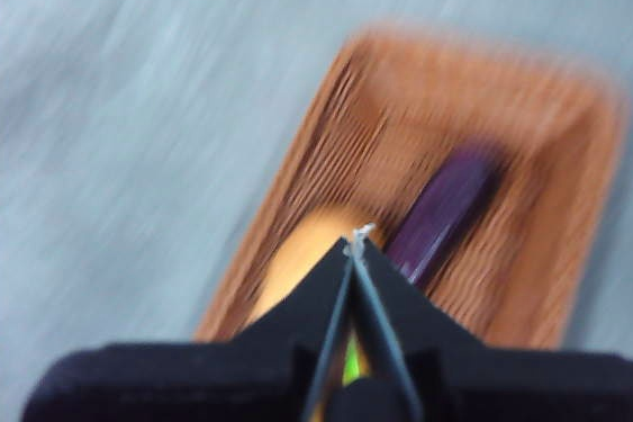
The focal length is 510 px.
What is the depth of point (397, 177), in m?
0.39
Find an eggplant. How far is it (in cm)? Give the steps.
Position in the image: (454, 199)
Opposite edges: (422, 191), (470, 228)
Size in pixels = √((470 - 422)² + (228 - 191)²) = 61 px
Real size ≈ 4.0 cm
Distance from the camera = focal length · real size / size in pixels = 510 · 4.0 / 61 = 33.4 cm
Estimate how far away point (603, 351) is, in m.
0.32
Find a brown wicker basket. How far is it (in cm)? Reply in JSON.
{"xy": [401, 96], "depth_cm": 39.6}
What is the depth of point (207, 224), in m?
0.41
